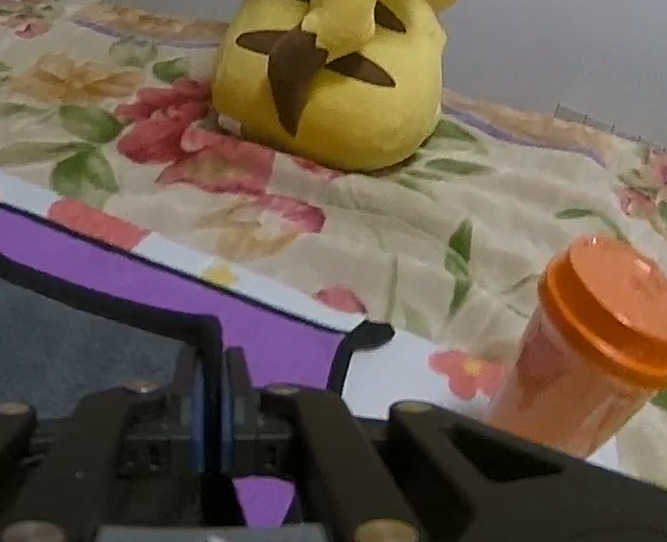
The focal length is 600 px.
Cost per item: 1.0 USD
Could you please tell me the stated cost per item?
1.0 USD
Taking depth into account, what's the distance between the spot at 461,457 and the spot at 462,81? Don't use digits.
one hundred fifty-five centimetres
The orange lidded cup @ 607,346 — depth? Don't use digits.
twenty-three centimetres
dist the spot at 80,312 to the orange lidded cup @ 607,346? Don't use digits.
twenty centimetres
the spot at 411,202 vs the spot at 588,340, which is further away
the spot at 411,202
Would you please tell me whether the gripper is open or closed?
It's hard to tell from this view.
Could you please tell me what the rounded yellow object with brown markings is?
A plush toy.
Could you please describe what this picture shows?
A dark gripper is in front of a floral cloth with a yellow plush toy, an orange-lidded container and a purple, black-edged item on it.
